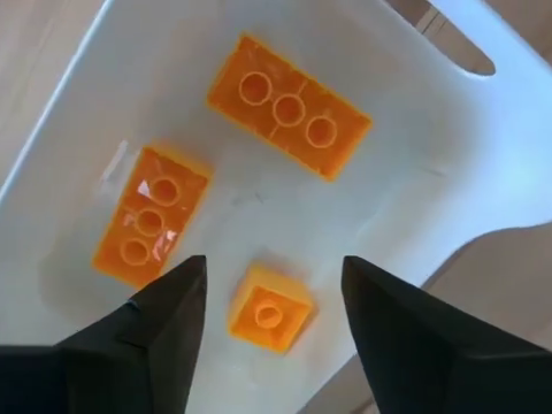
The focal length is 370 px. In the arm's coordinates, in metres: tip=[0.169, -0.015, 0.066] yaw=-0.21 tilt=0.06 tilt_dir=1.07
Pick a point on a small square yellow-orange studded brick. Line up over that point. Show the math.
Small square yellow-orange studded brick: at (269, 309)
Spot straight below the gripper: (264, 200)
Error right in the image ≈ 0.002 m
Error up in the image ≈ -0.055 m
Image right, in the arm's axes = (cos(yaw), sin(yaw)) = (cos(-0.21), sin(-0.21)) = (0.978, -0.208)
Image up, in the arm's axes = (-sin(yaw), cos(yaw)) = (0.208, 0.978)
Move = error right · image right + error up · image up = 0.002 · (0.978, -0.208) + (-0.055) · (0.208, 0.978) = (-0.009, -0.054) m
New position = tip + move = (0.169, -0.015) + (-0.009, -0.054) = (0.160, -0.069) m
Length of the move = √((-0.009)² + (-0.054)²) = 0.055 m
Lined up already (within 0.02 m)? 0.055 ≥ 0.02, so no
